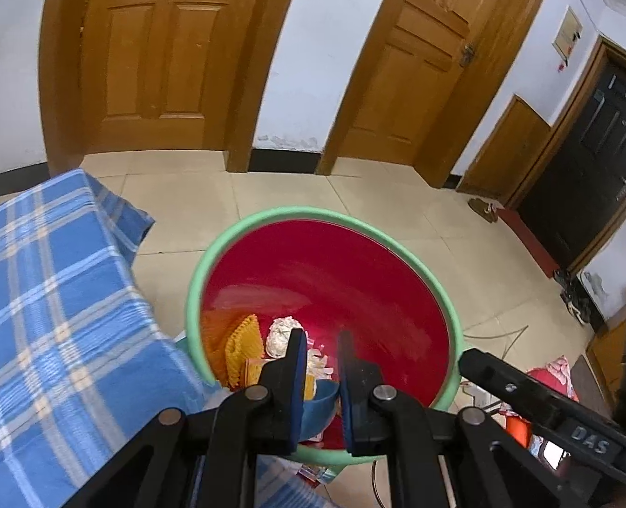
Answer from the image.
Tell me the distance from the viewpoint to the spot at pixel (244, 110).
Around 1.056 m.
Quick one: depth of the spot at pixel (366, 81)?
Around 1.108 m.
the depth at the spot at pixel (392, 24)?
Around 0.906 m.
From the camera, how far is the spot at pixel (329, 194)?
Around 1.356 m.
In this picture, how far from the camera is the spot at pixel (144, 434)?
Around 0.056 m.
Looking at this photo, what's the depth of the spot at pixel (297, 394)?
Around 0.084 m.
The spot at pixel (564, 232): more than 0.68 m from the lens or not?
Yes.
